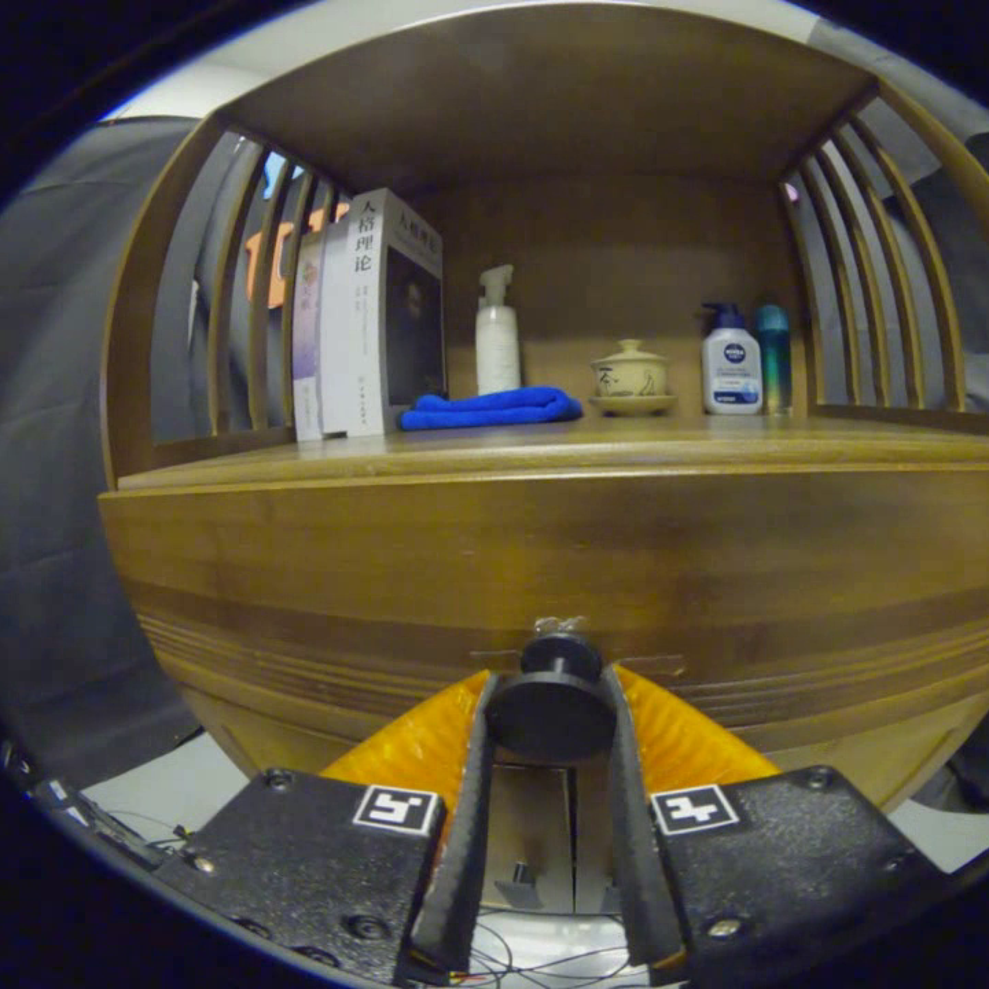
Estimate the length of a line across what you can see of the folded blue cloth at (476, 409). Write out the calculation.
Actual size ≈ 14.5 cm
Edges: (401, 415), (579, 402)
Size in the image = √((579 − 401)² + (415 − 402)²) = 178 px
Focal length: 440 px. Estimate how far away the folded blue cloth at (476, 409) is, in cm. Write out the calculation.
Distance from the camera = focal length × actual size / size in the image = 440 × 14.5 / 178 = 35.8 cm
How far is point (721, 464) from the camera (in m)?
0.13
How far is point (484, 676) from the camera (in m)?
0.14
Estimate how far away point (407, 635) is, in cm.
14.6
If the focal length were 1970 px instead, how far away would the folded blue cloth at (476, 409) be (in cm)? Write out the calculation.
Distance from the camera = focal length × actual size / size in the image = 1970 × 14.5 / 178 = 160.5 cm
